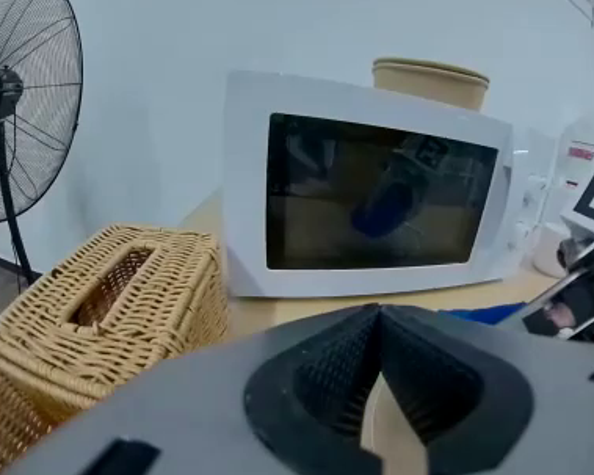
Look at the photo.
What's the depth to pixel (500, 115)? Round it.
78 cm
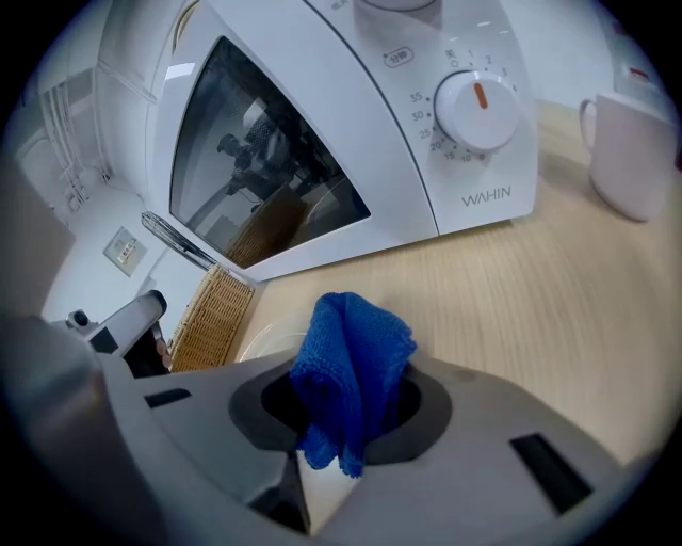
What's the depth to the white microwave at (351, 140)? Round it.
8 cm
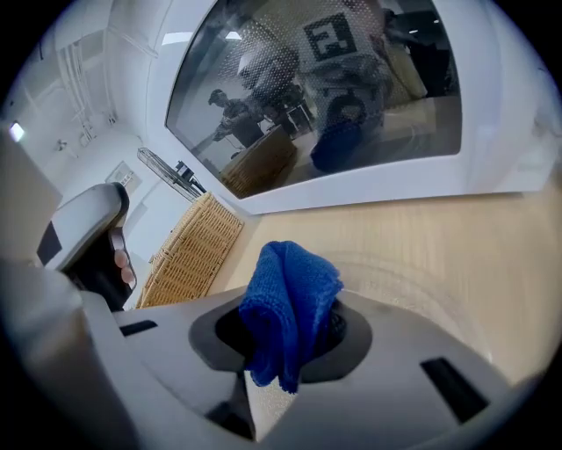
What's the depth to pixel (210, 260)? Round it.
22 cm
